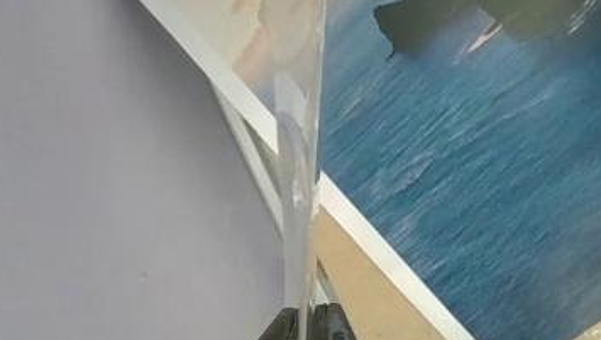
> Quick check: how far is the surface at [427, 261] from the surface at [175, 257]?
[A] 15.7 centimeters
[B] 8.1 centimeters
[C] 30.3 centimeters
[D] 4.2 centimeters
A
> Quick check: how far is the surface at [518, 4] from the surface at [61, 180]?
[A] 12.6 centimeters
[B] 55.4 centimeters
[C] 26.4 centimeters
C
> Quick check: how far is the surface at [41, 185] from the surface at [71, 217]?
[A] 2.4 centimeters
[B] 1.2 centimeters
A
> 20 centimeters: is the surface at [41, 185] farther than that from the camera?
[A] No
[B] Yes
B
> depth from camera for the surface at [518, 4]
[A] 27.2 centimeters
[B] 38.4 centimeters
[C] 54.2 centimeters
B
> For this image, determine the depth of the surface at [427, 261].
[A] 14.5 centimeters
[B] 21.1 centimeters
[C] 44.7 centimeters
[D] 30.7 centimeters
C
